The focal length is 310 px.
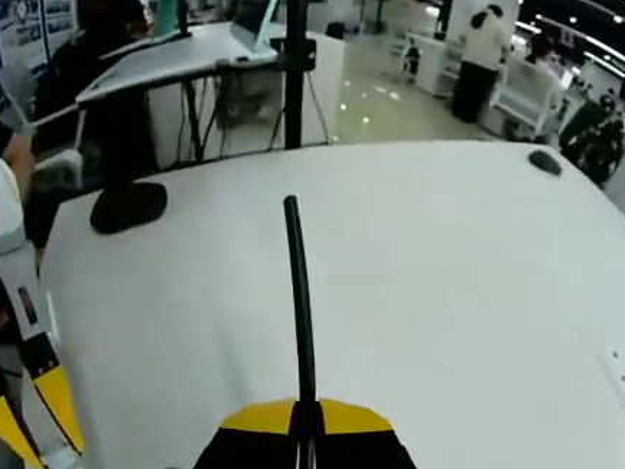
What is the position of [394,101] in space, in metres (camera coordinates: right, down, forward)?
(0.924, -1.479, 3.091)

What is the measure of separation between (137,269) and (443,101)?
13.018ft

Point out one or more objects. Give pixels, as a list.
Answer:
- thin black cable (298, 299)

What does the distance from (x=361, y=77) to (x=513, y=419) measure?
4.192 m

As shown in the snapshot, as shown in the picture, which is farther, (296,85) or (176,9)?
(176,9)

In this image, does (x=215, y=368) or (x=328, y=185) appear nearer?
(x=215, y=368)

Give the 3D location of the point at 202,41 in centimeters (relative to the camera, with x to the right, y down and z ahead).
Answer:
(-20.0, -37.2, 46.9)

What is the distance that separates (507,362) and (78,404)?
0.366m

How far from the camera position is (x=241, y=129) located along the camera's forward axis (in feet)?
7.127

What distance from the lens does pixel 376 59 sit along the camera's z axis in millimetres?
4129

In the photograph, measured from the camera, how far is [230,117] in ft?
7.222

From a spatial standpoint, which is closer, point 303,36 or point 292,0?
point 292,0

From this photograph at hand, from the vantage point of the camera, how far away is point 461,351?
0.229 meters

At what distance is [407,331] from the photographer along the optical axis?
0.795ft

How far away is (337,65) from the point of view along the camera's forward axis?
1682 mm

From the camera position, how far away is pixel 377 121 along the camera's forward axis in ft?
8.372

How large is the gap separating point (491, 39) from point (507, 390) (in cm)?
331.0

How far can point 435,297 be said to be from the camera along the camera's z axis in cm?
27.1
